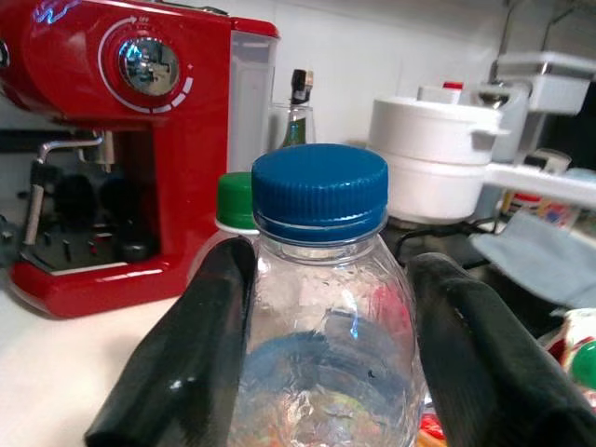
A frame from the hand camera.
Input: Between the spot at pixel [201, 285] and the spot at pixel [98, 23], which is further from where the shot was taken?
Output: spot at pixel [98, 23]
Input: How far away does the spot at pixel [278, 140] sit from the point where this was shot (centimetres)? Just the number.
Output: 55.9
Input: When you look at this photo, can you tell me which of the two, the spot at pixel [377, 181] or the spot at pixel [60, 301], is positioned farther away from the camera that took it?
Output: spot at pixel [60, 301]
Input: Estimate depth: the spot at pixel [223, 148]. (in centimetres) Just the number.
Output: 35.8
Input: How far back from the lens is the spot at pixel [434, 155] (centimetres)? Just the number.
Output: 51.1
